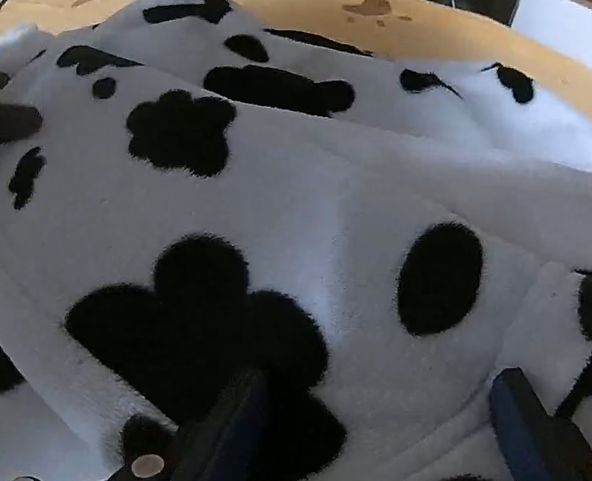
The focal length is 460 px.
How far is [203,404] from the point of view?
0.336ft

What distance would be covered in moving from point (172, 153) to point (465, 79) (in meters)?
0.152

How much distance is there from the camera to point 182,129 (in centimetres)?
16.3

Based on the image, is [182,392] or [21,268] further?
[21,268]

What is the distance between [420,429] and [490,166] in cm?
10.1

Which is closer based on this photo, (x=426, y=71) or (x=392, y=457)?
(x=392, y=457)

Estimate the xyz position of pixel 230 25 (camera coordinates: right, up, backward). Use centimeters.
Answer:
(-4.7, 13.7, -27.0)

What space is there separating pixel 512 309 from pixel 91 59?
23.3cm

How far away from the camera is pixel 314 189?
0.455 ft

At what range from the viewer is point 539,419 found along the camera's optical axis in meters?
0.078

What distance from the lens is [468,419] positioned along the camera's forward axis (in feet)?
0.311

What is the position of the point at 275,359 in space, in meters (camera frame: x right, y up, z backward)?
(-0.005, -0.029, -0.109)

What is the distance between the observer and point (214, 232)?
134 mm

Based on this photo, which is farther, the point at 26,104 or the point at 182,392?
the point at 26,104

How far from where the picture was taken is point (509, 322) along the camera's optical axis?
0.349 feet

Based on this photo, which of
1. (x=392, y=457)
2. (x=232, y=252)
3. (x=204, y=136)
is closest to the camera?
(x=392, y=457)

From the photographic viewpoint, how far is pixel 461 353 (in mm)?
105

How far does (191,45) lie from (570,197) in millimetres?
213

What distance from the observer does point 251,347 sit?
0.112 metres

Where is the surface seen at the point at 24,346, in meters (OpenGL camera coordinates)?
(-0.082, -0.029, -0.115)

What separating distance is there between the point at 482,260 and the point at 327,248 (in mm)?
43

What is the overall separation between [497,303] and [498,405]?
0.096ft

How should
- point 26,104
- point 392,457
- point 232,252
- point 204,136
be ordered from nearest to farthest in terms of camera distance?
point 392,457 < point 232,252 < point 204,136 < point 26,104
